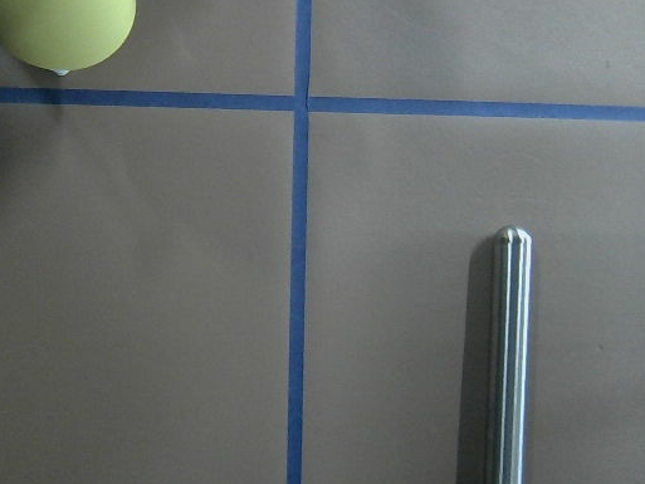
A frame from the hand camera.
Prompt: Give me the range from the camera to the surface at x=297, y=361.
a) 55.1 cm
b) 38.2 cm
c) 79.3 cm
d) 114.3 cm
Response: b) 38.2 cm

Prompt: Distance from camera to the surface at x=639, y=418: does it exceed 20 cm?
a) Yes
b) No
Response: a) Yes

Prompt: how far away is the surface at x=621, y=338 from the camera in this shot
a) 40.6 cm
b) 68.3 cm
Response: a) 40.6 cm

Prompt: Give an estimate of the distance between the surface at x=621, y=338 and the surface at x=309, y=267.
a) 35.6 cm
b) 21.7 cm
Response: b) 21.7 cm

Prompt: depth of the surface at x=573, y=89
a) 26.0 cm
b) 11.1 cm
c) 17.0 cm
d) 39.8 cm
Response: d) 39.8 cm

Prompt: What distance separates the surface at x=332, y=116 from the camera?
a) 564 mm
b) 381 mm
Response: b) 381 mm

